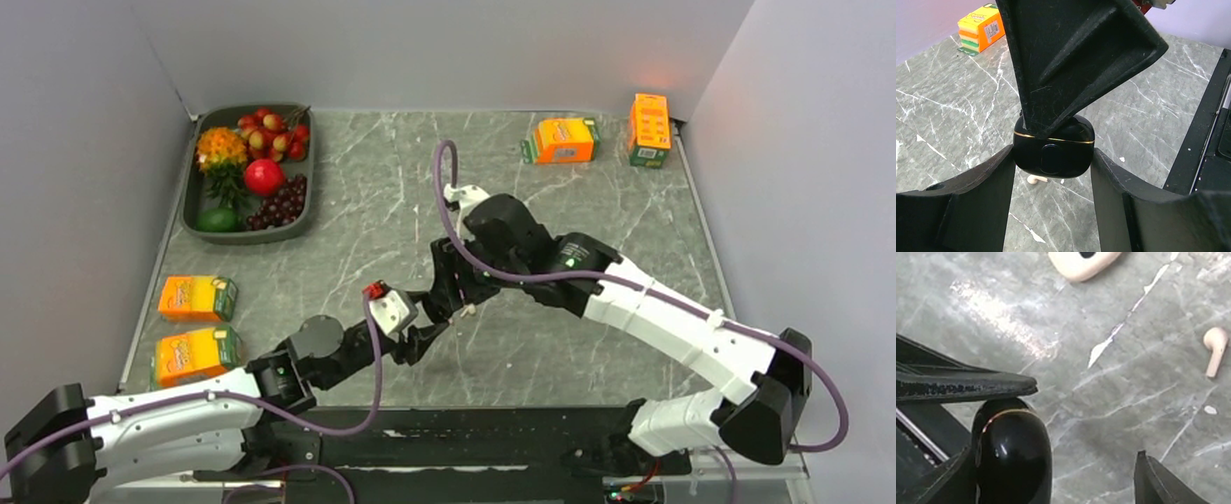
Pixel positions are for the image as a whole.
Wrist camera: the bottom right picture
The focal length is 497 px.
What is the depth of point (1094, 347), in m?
0.354
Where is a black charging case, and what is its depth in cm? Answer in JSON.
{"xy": [1013, 483], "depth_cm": 14.5}
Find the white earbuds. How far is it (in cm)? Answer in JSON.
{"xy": [1215, 350], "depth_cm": 31.4}
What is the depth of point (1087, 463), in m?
0.364
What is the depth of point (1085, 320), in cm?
35.5
